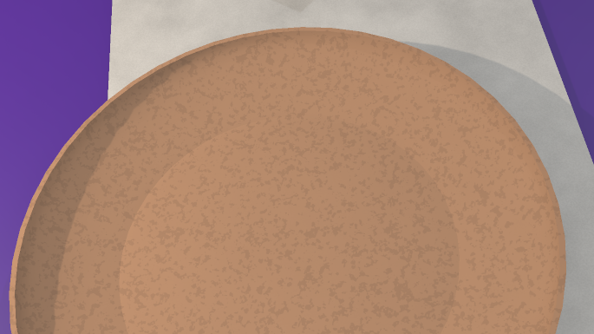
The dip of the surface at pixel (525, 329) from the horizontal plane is 29°.
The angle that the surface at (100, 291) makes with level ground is 16°.
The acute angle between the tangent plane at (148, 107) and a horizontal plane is 28°.
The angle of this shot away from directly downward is 33°.
